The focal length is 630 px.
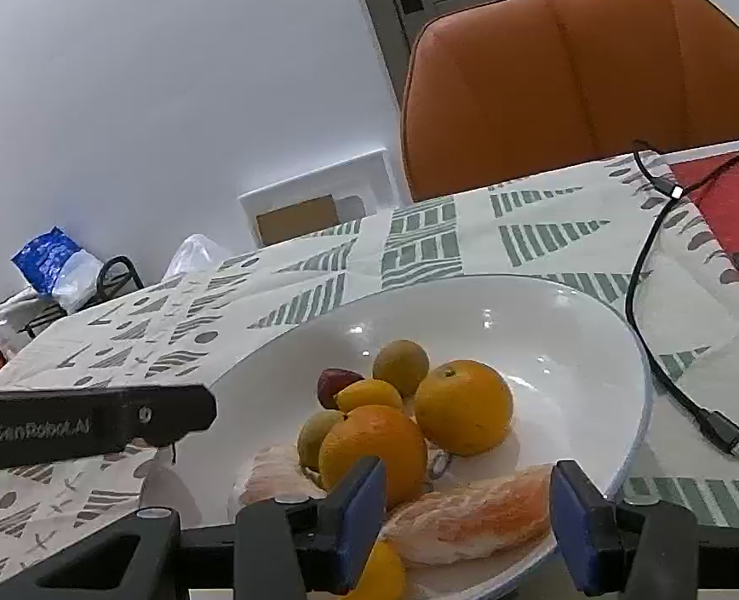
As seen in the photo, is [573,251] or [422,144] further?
[422,144]

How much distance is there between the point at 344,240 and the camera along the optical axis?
54.5 cm

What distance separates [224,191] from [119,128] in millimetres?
408

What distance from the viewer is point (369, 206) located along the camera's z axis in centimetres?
180.9

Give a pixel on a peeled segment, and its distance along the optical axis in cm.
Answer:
(469, 518), 18.9 cm

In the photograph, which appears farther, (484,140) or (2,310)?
(2,310)

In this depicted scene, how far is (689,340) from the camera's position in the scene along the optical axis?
0.840 ft

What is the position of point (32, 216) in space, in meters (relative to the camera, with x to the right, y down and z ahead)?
(-1.204, -0.296, 2.016)

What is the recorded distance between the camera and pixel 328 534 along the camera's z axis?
9.3 centimetres

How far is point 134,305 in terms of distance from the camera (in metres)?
0.608

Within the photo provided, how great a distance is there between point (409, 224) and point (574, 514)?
436mm

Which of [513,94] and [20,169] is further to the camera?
[20,169]

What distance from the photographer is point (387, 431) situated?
22.6 centimetres

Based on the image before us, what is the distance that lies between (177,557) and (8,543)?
317 mm

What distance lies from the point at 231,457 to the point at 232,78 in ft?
5.394

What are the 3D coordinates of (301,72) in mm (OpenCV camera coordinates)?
(-202, -631, 1693)

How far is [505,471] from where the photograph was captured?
22.9 centimetres

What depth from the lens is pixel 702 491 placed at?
18.9 centimetres
